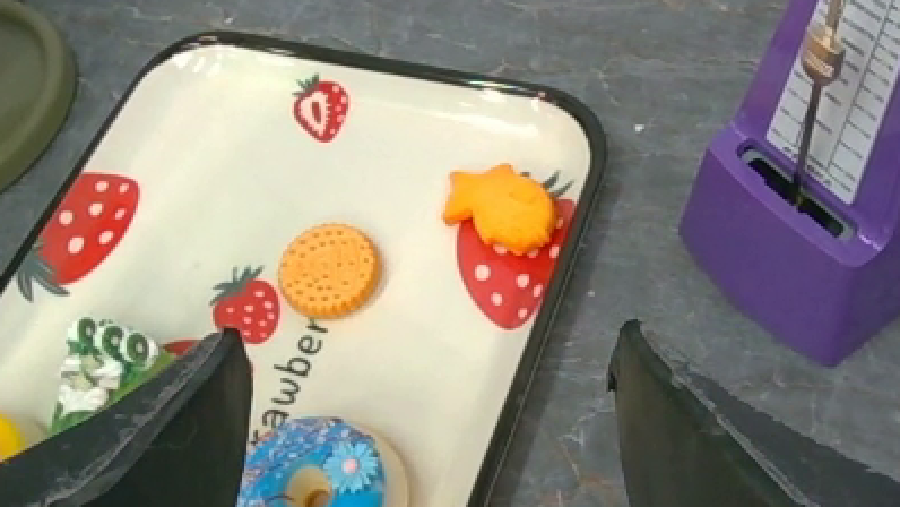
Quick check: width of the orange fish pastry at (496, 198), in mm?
36 millimeters, roughly.
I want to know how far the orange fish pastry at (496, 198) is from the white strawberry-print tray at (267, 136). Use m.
My estimate is 0.138 meters.
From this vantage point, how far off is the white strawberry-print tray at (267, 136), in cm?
Depth: 51.8 centimeters.
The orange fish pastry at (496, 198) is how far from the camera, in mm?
Somewhere near 453 millimeters.
